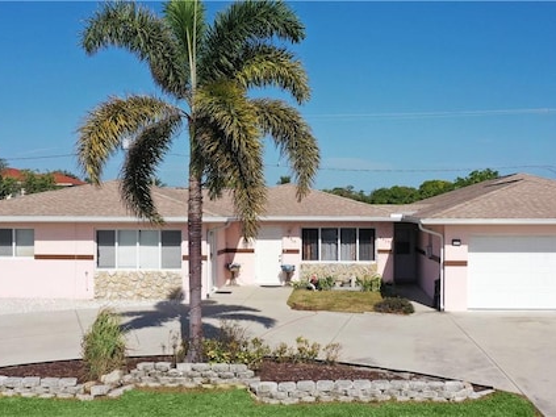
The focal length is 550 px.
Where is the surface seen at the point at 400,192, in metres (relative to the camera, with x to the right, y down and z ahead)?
(11.02, -1.42, 48.79)

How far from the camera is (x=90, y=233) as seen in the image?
1701 centimetres

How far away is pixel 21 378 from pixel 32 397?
1.73 feet

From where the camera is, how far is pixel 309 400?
7898 millimetres

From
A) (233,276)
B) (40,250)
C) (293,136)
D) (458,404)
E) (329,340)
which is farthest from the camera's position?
(233,276)

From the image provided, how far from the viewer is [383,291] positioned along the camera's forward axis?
18.3 metres

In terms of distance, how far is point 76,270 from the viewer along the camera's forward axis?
17.1 metres

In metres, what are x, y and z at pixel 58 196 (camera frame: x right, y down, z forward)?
(-7.17, -0.39, 18.59)

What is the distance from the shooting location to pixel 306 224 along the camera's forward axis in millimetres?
19726

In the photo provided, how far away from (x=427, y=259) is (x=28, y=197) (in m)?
13.2

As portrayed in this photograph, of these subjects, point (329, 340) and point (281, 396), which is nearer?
point (281, 396)

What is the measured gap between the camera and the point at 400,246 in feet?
68.8

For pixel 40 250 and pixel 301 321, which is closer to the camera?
pixel 301 321

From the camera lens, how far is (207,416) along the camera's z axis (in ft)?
24.0

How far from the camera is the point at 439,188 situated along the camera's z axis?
4859 cm

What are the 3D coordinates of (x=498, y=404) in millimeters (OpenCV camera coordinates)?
(3038, 2697, 7355)

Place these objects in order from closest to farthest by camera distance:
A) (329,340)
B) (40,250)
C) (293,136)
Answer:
1. (293,136)
2. (329,340)
3. (40,250)

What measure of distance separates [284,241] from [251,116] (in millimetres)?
11777

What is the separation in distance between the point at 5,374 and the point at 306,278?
11720 mm

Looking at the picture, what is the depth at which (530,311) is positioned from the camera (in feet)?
46.3

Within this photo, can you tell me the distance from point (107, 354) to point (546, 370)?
724cm

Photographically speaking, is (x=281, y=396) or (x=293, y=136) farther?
(x=293, y=136)

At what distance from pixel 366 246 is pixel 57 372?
40.9 ft
